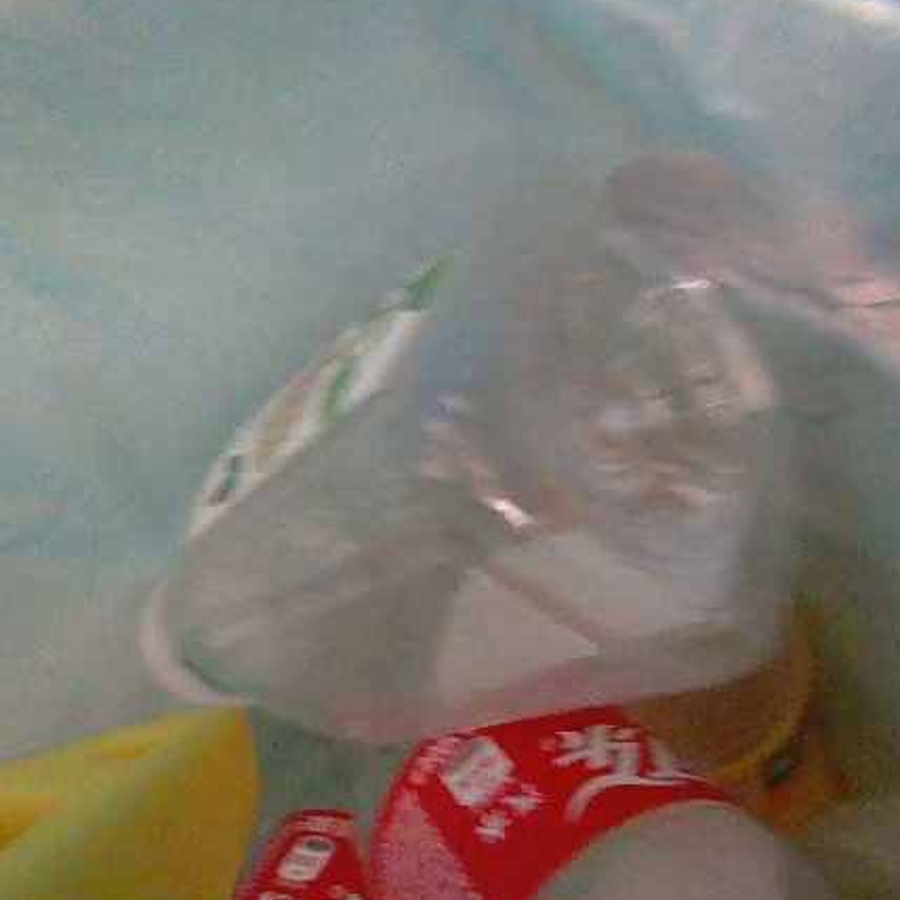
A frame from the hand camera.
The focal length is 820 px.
<question>Relative to where the hand is now, is the bin at (68, 268) left or right?</question>
<answer>Left.</answer>
<question>As the gripper's camera sees it, which way, up or down, to aim at the bin at (68, 268)?</question>
<answer>Up.</answer>
<question>Robot self-check: advance 2 cm in gripper direction; still short of the bin at (68, 268)?</question>
<answer>Yes.</answer>
